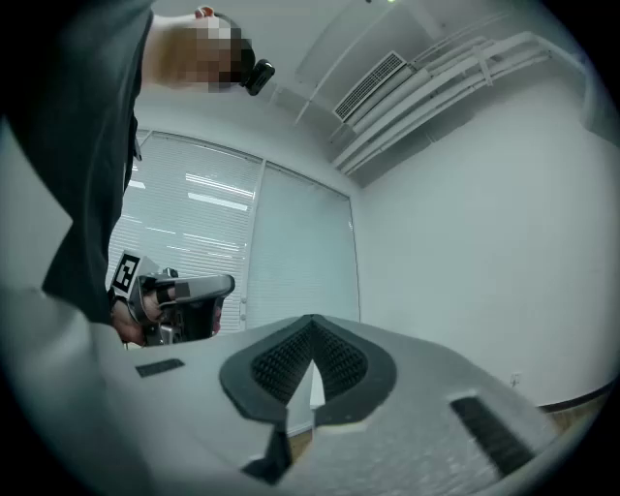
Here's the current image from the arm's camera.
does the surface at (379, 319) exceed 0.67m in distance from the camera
yes
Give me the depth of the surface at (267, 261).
Somewhere near 1.04m.
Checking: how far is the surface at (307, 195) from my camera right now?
Close to 1.44m.
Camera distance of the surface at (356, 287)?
The surface at (356, 287) sits about 1.43m away.
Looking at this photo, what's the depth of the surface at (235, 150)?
Estimated at 1.11m.
